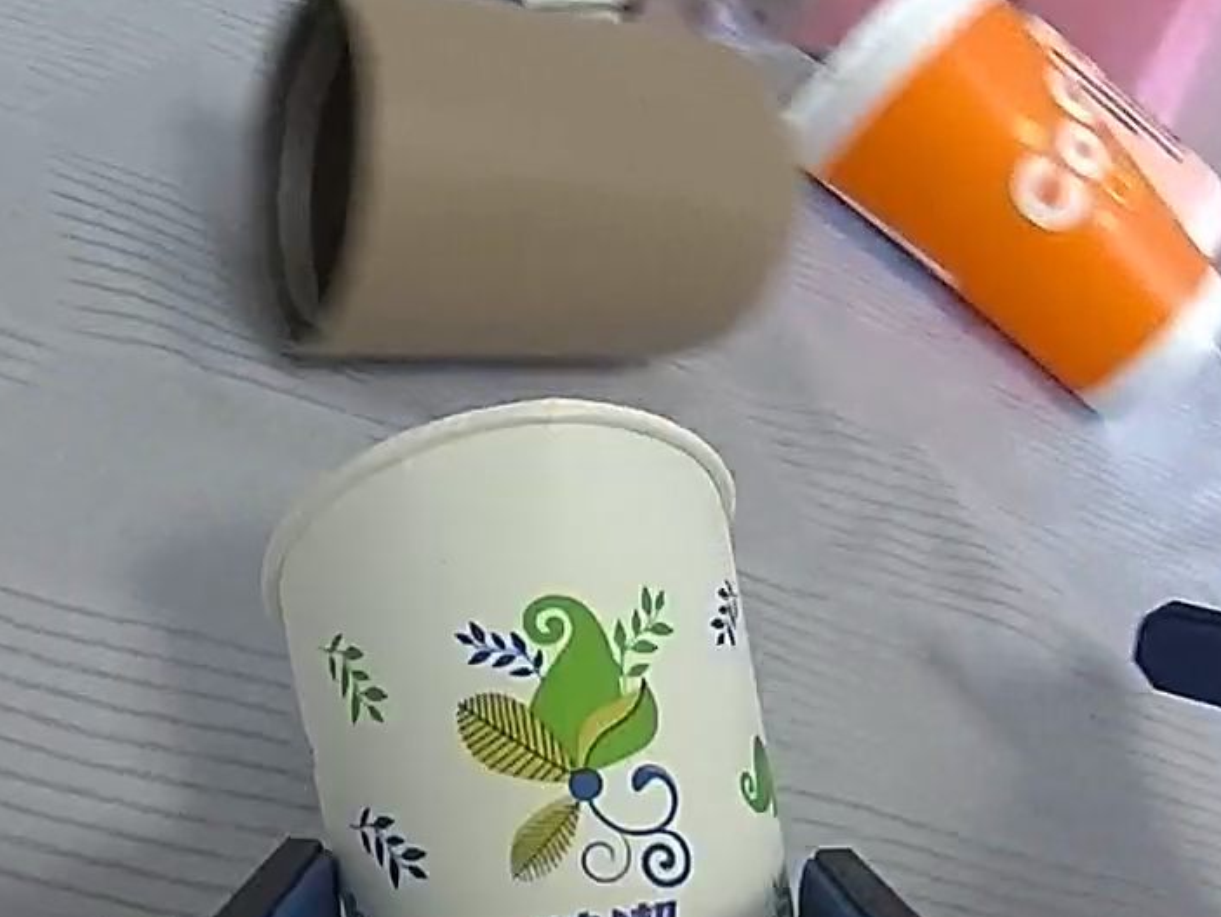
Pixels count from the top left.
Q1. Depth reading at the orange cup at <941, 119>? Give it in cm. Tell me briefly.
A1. Depth: 34.1 cm.

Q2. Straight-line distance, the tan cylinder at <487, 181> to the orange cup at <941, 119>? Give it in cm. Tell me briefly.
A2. I'd say 17.5 cm.

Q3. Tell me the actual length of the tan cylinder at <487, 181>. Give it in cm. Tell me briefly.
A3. Roughly 11.4 cm.

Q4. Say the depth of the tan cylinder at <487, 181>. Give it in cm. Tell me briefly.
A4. About 22.8 cm.

